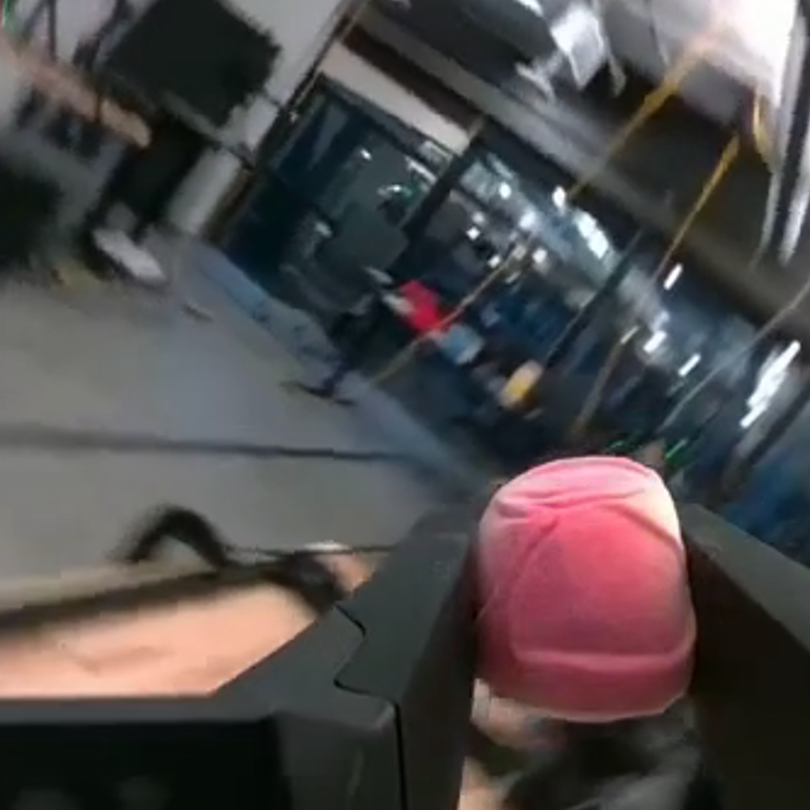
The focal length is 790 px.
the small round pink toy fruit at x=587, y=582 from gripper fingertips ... 2.5 centimeters
